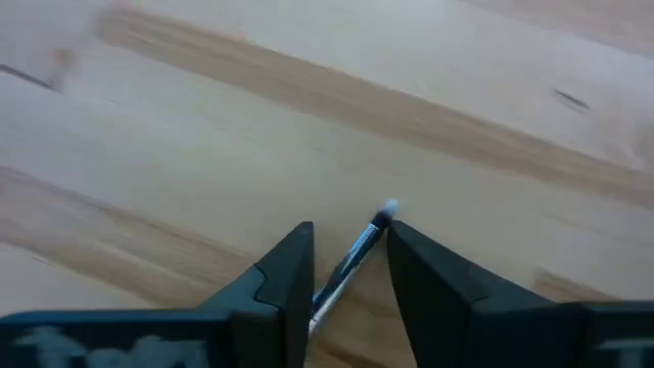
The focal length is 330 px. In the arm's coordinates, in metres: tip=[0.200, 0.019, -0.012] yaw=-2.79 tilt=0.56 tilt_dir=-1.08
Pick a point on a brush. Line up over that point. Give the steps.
Brush: at (352, 260)
Where the gripper would land: (357, 237)
Offset right in the picture: about -0.001 m
Offset up in the picture: about -0.007 m
Picture right, in the arm's axes = (cos(yaw), sin(yaw)) = (cos(-2.79), sin(-2.79)) = (-0.939, -0.344)
Picture up, in the arm's axes = (-sin(yaw), cos(yaw)) = (0.344, -0.939)
Move = offset right * picture right + offset up * picture up = -0.001 * (-0.939, -0.344) + (-0.007) * (0.344, -0.939) = (-0.001, 0.007) m
New position = tip + move = (0.200, 0.019) + (-0.001, 0.007) = (0.199, 0.026) m
Distance to move = sqrt((-0.001)^2 + 0.007^2) = 0.007 m
Lined up already (within 0.02 m)? 0.007 < 0.02, so yes
